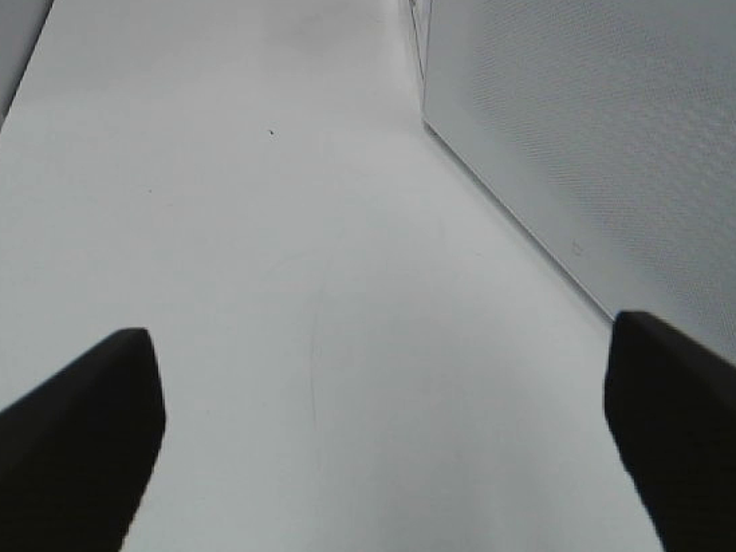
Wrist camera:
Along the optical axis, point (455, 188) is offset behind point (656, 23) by twenty centimetres.
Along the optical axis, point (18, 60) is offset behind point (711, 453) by forty-nine centimetres.
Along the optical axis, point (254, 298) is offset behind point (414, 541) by nine centimetres.
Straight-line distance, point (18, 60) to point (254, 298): thirty-three centimetres.
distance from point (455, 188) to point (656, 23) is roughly twenty-two centimetres
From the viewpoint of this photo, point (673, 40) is twenty-nine centimetres away.
